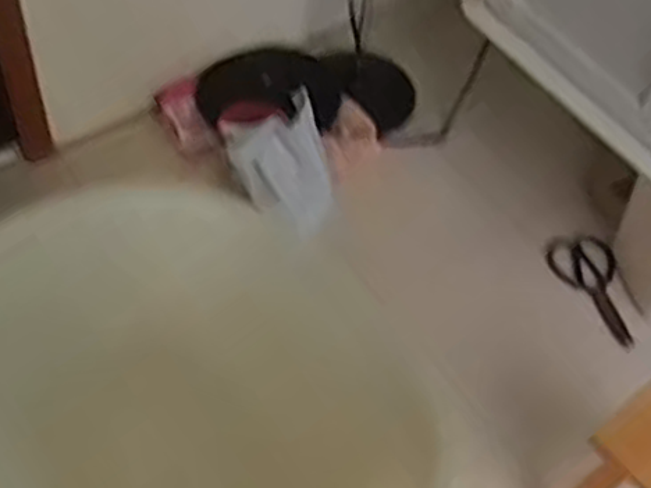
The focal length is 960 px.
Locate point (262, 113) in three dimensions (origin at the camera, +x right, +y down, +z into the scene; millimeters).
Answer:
(-101, -209, 1529)

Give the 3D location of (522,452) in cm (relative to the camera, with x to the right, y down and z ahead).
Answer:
(29.8, 31.7, 147.3)

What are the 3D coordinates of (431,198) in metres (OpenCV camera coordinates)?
(0.181, -0.078, 1.643)

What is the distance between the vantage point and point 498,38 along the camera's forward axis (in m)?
1.388

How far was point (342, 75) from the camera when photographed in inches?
69.66

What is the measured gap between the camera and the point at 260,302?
2.251 ft

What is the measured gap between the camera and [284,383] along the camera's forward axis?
0.685m

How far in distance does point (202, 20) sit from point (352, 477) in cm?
116.6

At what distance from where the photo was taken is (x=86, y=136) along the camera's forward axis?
1727 millimetres

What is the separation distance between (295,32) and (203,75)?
0.601ft

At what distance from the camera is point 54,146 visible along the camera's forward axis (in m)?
1.702

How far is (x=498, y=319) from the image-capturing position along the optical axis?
1.567 m

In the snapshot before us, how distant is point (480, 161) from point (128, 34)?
27.62 inches

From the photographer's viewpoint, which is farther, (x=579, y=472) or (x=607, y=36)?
(x=579, y=472)

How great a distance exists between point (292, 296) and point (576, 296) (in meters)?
1.010

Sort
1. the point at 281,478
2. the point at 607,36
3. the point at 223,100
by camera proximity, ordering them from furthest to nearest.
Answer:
the point at 223,100 > the point at 607,36 > the point at 281,478

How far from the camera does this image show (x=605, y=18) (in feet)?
3.995

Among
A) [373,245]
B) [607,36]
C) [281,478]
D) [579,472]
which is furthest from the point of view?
[373,245]

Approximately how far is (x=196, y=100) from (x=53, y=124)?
263 mm

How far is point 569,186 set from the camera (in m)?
1.806

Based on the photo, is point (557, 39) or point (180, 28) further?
point (180, 28)

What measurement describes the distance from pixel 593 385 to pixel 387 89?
0.649 m
